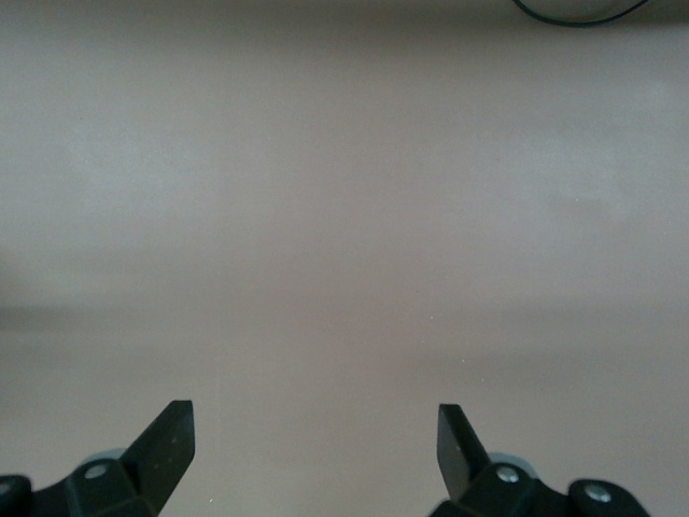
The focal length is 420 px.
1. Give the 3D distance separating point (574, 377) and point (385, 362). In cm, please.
28.1 cm.
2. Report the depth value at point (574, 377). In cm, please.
61.1 cm.
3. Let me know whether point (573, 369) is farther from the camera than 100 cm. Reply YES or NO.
NO.
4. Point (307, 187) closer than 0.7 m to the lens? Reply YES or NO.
YES.
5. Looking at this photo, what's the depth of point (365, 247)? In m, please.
0.586 m.
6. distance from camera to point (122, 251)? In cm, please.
58.1 cm.
